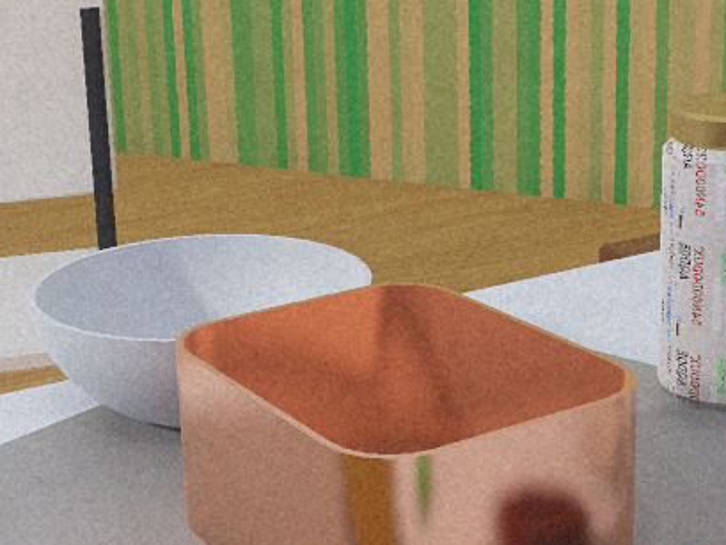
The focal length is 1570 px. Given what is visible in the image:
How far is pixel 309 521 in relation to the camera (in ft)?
1.736

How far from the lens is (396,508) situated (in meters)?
0.504

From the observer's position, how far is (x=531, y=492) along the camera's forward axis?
0.529 m

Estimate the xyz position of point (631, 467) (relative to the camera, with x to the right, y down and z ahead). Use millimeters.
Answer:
(95, 69, 557)

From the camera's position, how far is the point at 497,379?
63.6cm

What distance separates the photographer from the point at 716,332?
2.299 ft

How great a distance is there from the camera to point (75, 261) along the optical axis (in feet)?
2.518

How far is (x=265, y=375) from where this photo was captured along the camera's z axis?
2.120 feet

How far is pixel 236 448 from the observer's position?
0.568m

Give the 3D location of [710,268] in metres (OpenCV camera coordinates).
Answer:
(0.153, -0.002, 0.693)

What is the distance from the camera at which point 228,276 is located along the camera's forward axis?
0.804 metres

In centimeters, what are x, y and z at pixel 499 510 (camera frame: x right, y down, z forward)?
(4.5, 7.9, 52.3)
